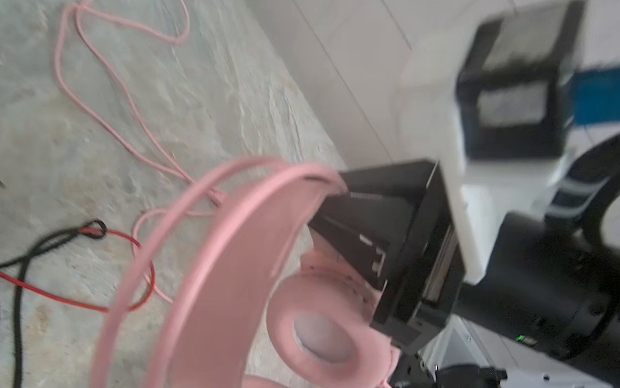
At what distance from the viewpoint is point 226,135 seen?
49.3 cm

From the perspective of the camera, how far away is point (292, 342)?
262 millimetres

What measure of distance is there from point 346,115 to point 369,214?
58.8 cm

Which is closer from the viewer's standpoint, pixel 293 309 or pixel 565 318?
pixel 565 318

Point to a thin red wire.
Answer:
(55, 296)

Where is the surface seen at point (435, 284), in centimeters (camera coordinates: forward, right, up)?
(15.9, 5.4, -3.9)

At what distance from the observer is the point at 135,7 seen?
19.02 inches

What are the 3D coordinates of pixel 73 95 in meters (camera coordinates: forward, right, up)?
(0.356, -0.252, 0.097)

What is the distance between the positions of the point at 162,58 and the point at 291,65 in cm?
34.1

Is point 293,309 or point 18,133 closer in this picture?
point 293,309

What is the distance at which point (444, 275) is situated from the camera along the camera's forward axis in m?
0.16

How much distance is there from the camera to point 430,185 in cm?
17.4

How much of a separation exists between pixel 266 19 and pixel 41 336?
2.255 feet

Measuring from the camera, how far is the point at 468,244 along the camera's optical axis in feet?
0.47

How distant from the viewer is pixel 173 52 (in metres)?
0.49

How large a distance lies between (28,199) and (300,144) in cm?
40.3

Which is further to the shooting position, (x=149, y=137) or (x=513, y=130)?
(x=149, y=137)

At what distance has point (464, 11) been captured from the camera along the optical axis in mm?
610

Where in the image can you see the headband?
(213, 284)
